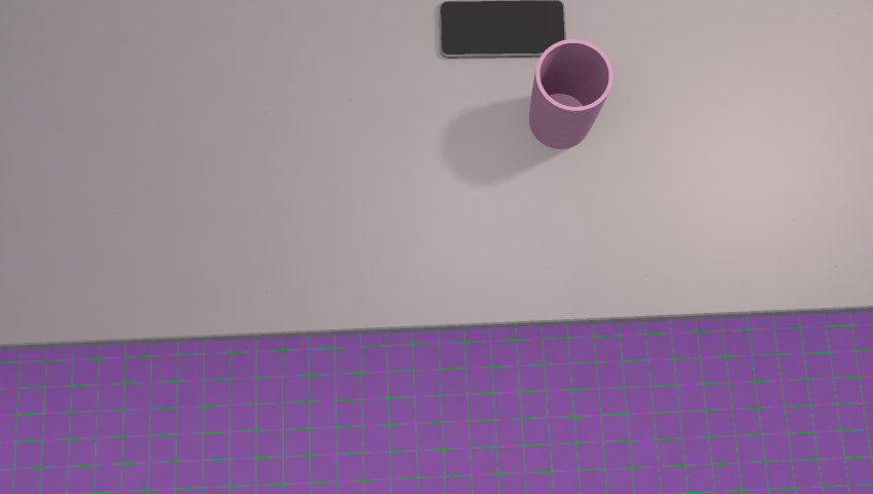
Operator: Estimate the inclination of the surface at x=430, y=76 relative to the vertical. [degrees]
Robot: around 90°
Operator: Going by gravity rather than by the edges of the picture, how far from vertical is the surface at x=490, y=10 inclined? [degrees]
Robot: around 90°
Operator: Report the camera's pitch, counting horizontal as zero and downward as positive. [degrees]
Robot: around 75°
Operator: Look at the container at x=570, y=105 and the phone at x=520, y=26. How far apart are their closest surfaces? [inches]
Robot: around 1.7 inches
